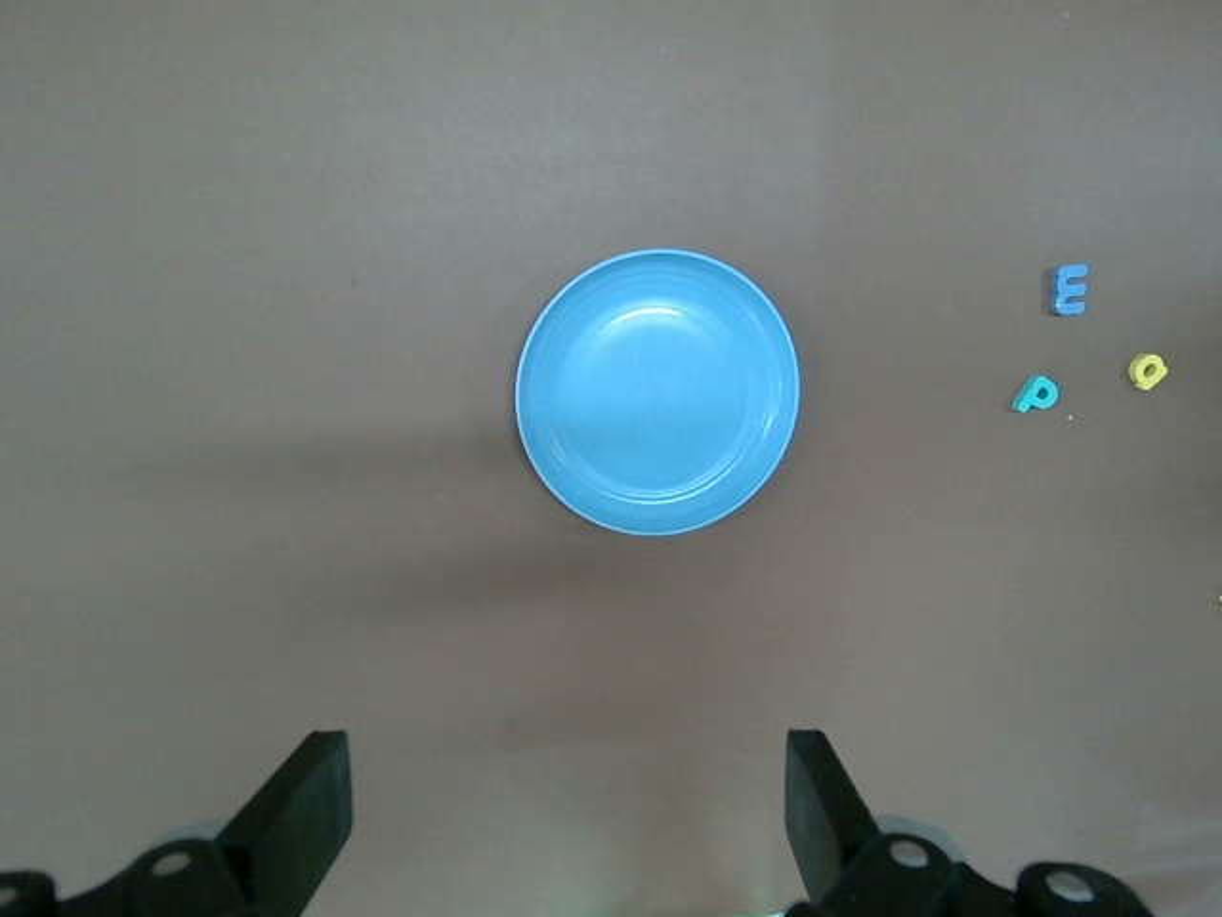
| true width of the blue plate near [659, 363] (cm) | 19.6 |
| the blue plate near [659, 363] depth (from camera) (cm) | 52.2 |
